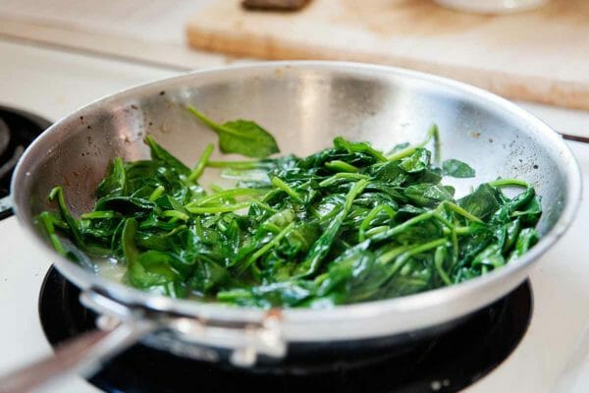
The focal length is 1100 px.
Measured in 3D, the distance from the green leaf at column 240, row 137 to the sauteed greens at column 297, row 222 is 3.5 inches.
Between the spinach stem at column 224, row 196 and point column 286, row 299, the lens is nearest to point column 286, row 299.
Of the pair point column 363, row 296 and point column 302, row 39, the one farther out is point column 302, row 39.
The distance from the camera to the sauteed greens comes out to 19.8 inches.
